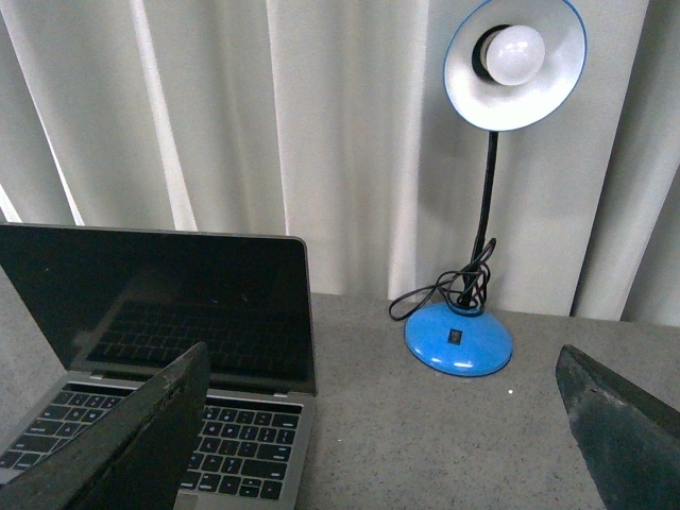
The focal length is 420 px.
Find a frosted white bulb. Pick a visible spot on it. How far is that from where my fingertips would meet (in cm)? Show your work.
Where the fingertips would meet: at (373, 355), depth ~ 10.0 cm
Frosted white bulb: at (512, 54), depth ~ 36.0 cm
Ahead = object depth - fingertip depth = 36.0 - 10.0 = 26.0 cm
Right of the fingertips ~ 14.0 cm
Down from the fingertips ~ -19.9 cm
Distance = sqrt(ahead**2 + right**2 + down**2) = sqrt(26.0**2 + 14.0**2 + (-19.9)**2) = 35.6 cm
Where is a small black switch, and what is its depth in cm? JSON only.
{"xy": [456, 336], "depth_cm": 52.7}
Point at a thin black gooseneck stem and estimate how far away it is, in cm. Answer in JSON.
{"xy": [488, 191], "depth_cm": 49.9}
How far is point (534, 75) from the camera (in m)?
0.379
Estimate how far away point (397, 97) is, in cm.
51.4
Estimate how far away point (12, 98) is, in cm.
59.9
